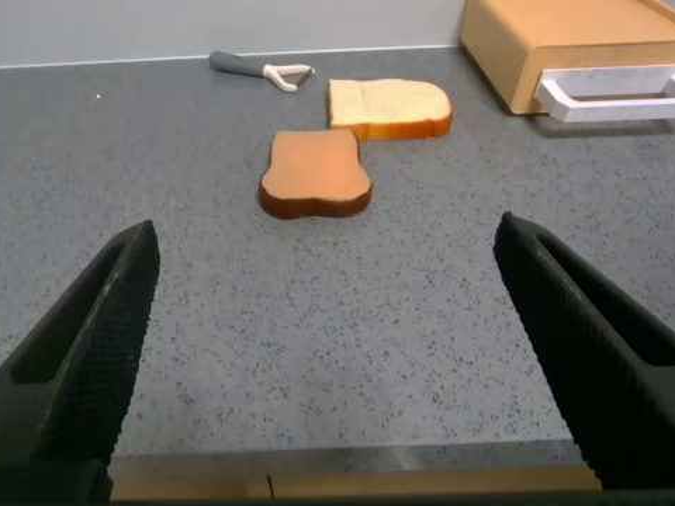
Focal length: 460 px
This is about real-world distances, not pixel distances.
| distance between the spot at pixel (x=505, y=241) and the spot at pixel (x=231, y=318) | 234 mm |
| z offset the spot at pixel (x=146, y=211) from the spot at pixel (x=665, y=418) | 321 mm |
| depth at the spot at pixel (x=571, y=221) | 403 mm |
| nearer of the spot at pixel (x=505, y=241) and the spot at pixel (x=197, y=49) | The spot at pixel (x=505, y=241) |
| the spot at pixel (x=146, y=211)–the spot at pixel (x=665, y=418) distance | 394 mm |
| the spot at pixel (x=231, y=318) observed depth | 316 mm |
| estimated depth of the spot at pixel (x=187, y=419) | 262 mm |
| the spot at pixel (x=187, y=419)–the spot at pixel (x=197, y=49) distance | 546 mm |
